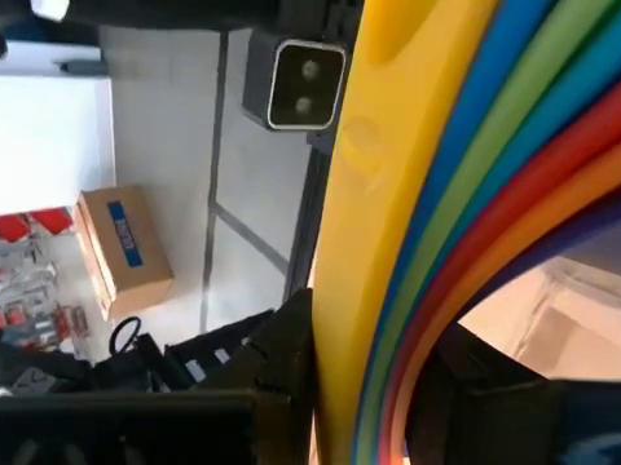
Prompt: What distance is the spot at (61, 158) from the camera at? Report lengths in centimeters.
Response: 334.6cm

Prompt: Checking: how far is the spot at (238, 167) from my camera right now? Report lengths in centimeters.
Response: 184.6cm

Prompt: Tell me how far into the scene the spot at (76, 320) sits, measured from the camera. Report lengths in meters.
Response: 4.289m

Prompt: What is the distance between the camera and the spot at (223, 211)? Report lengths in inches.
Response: 80.4in

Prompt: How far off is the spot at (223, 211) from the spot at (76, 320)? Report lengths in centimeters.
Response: 316.8cm

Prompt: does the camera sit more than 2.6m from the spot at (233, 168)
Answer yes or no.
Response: No

